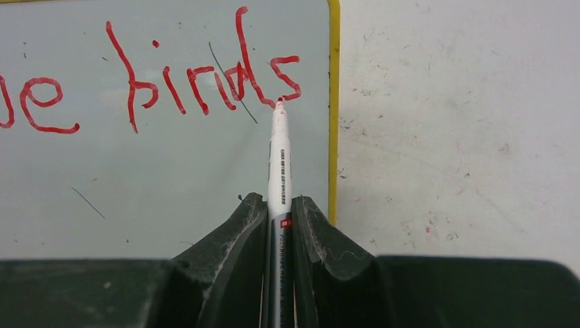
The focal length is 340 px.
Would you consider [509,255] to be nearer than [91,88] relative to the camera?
No

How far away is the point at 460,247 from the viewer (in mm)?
306

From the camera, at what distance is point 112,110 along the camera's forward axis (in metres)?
0.21

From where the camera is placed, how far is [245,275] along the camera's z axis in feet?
0.24

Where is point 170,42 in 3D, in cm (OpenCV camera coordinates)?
(-6.6, -6.7, 18.4)

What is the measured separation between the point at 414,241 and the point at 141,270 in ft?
1.02

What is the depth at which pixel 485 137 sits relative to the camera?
0.36 m

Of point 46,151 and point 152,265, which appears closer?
point 152,265

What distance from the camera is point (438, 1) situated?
459 millimetres

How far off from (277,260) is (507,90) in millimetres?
389

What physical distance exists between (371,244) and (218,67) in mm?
209

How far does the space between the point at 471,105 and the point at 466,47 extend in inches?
3.60

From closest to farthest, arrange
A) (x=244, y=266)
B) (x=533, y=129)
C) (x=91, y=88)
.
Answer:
(x=244, y=266)
(x=91, y=88)
(x=533, y=129)

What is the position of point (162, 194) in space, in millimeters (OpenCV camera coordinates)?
(-91, 22, 242)

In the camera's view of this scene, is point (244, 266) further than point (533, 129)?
No

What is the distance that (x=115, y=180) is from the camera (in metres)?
0.23

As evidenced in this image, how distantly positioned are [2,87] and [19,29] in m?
0.04

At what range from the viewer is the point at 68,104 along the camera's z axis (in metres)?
0.20

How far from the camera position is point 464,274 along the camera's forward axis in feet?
0.10

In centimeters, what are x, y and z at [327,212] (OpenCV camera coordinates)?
(2.8, 3.6, 25.6)

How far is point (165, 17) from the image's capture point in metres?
0.18

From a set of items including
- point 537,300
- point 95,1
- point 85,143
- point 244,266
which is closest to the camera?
point 537,300

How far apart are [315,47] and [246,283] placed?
0.15 m
